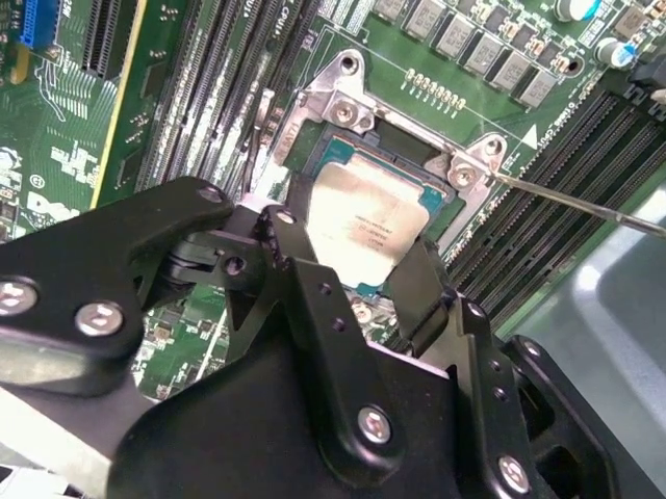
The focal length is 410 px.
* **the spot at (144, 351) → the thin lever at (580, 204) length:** 0.199m.
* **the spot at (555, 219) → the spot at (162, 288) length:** 0.140m.
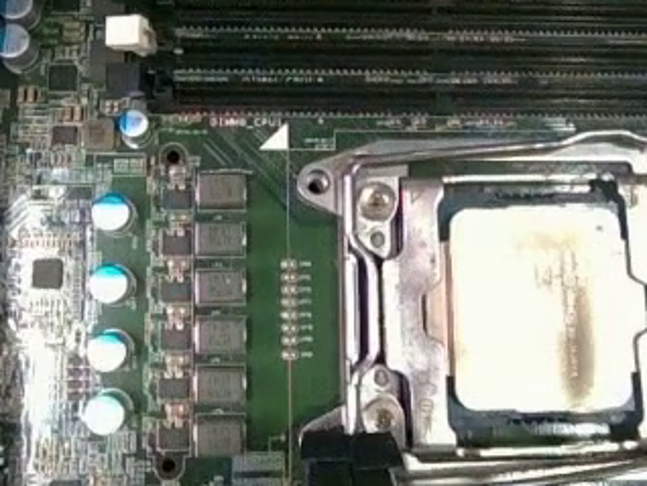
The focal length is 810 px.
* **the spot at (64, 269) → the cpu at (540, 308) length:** 0.105m.
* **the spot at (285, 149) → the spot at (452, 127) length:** 0.039m.
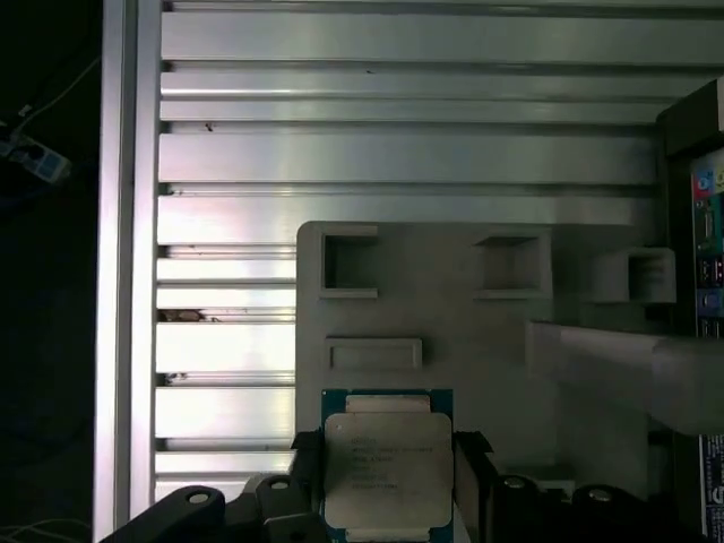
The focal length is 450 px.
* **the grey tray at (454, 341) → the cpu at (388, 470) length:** 0.141m.
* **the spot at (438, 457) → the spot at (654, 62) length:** 0.298m.
